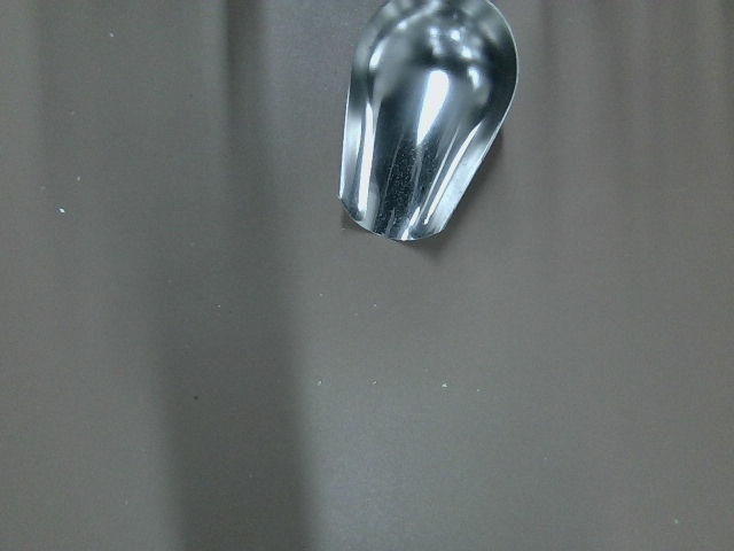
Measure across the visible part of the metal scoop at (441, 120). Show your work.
Actual span: about 9.2 cm
Endpoints: (346, 104), (499, 130)
Span in pixels = sqrt((499 - 346)^2 + (130 - 104)^2) = 155 px
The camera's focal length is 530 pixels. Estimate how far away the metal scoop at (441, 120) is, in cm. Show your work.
Distance from the camera = focal length * actual span / span in pixels = 530 * 9.2 / 155 = 31.5 cm
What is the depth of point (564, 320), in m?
0.348
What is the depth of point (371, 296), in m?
0.346
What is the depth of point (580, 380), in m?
0.348
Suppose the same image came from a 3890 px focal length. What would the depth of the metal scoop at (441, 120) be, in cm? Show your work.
Distance from the camera = focal length * actual span / span in pixels = 3890 * 9.2 / 155 = 230.9 cm
